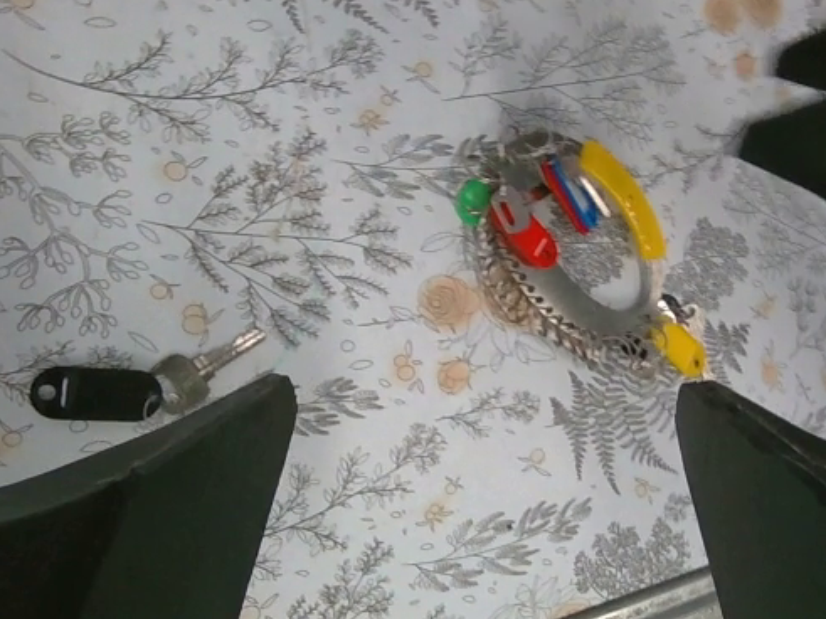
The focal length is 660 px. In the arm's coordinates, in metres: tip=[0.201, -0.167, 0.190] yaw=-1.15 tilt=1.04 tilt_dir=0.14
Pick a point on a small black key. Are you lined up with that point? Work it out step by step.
Small black key: pixel (66, 394)
Spot straight below the gripper: (326, 384)
Error right in the image ≈ -0.106 m
Error up in the image ≈ -0.004 m
Image right, in the arm's axes = (cos(yaw), sin(yaw)) = (cos(-1.15), sin(-1.15)) = (0.408, -0.913)
Image up, in the arm's axes = (-sin(yaw), cos(yaw)) = (0.913, 0.408)
Move = error right × image right + error up × image up = -0.106 × (0.408, -0.913) + (-0.004) × (0.913, 0.408) = (-0.047, 0.095) m
Target = tip + move = (0.201, -0.167) + (-0.047, 0.095) = (0.154, -0.072) m
Length of the move = √((-0.047)² + 0.095²) = 0.106 m
Lined up (within 0.02 m)? 0.106 ≥ 0.02, so no
